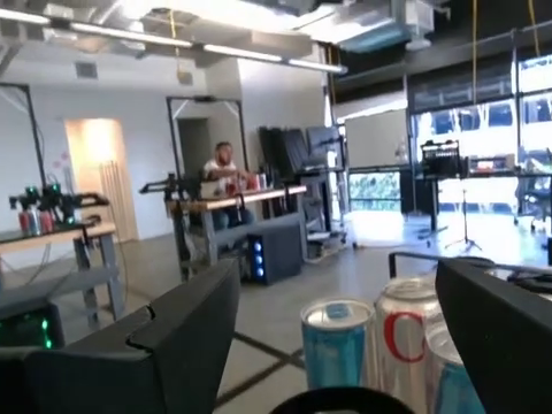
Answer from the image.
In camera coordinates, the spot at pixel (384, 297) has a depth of 31 cm.
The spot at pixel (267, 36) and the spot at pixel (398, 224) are 277 cm apart.
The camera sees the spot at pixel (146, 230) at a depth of 449 cm.
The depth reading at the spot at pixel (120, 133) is 433 cm.
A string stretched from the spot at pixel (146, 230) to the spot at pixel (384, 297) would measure 448 cm.
